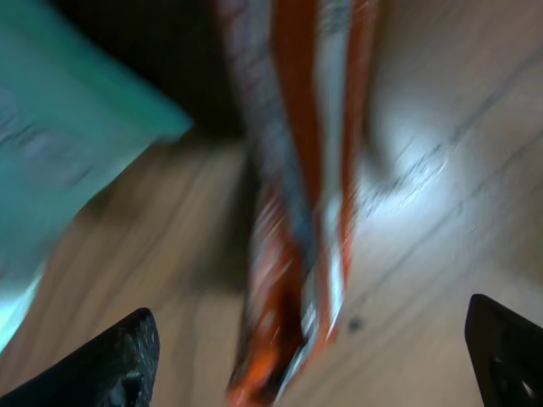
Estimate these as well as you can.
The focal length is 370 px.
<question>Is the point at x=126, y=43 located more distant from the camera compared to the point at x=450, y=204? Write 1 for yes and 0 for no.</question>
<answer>0</answer>
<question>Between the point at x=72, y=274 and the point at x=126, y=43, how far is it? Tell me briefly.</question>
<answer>Approximately 8.2 centimetres.</answer>
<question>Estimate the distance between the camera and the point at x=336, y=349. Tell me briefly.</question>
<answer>Depth: 15.8 centimetres.</answer>
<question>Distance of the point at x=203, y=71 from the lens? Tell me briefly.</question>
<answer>I'd estimate 9.8 centimetres.</answer>
